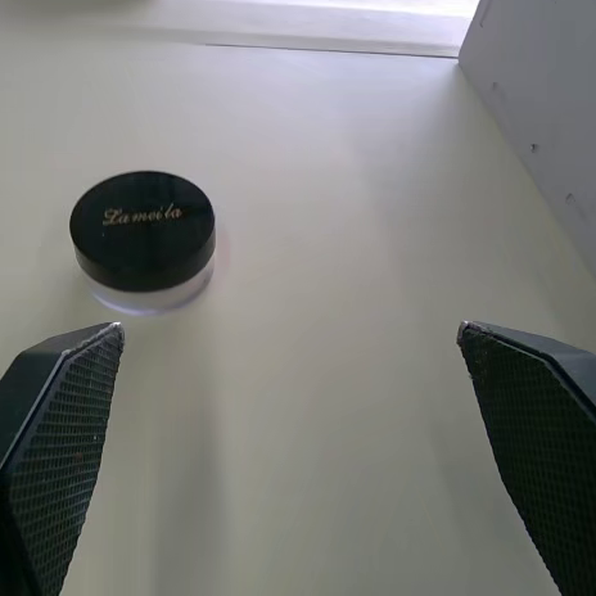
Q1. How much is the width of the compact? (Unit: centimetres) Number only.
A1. 5.0

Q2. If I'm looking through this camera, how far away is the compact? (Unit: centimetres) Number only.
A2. 18.2

